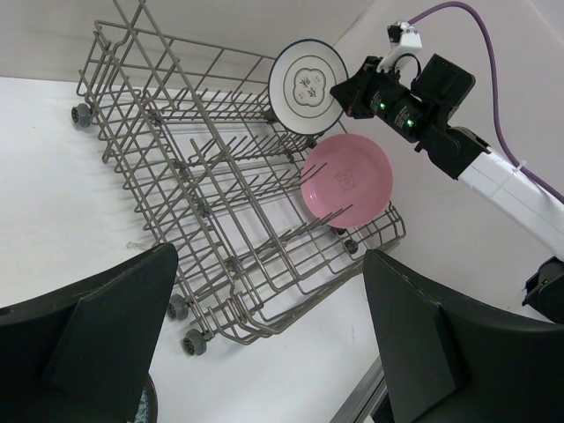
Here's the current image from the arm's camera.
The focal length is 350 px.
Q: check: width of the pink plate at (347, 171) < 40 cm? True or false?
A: true
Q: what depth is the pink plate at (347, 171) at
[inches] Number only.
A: 29.3
